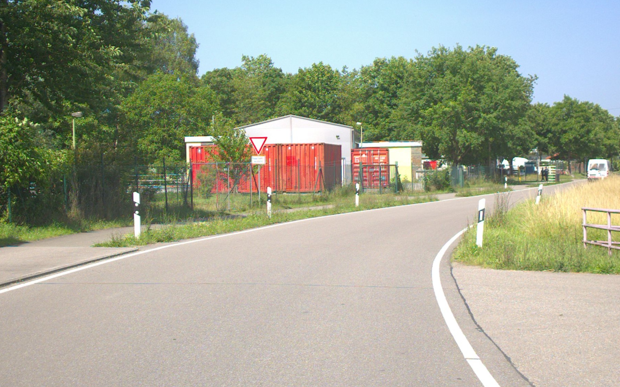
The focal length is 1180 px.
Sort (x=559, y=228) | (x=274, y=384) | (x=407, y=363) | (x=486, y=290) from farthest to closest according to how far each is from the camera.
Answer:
1. (x=559, y=228)
2. (x=486, y=290)
3. (x=407, y=363)
4. (x=274, y=384)

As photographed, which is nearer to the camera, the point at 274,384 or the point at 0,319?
the point at 274,384

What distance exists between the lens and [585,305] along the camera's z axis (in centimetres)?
1415

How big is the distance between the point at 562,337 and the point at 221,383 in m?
4.18

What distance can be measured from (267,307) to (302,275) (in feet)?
13.9

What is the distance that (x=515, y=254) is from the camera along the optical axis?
824 inches

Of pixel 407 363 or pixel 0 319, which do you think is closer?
pixel 407 363

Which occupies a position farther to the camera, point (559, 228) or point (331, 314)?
point (559, 228)

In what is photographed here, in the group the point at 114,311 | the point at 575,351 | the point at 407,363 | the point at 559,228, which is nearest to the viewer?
the point at 407,363

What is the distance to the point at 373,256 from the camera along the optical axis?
2215cm

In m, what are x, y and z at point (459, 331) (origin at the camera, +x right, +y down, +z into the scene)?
(1.46, 1.34, 11.58)

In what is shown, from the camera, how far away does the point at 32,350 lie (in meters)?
9.96

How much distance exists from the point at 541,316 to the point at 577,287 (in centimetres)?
380

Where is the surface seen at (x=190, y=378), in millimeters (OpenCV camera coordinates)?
(-881, 1356, 8704)

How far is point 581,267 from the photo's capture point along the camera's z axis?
61.9ft

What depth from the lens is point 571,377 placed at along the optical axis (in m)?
9.22

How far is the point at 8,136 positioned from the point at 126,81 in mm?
5432

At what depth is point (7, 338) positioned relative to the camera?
10668 mm

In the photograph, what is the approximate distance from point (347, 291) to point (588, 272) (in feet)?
17.5

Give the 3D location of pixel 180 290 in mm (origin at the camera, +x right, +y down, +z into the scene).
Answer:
(-1644, 1218, 14975)

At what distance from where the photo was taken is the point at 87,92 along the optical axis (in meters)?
33.0

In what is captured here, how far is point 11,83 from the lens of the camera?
32.5 metres

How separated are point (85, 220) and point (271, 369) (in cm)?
2269
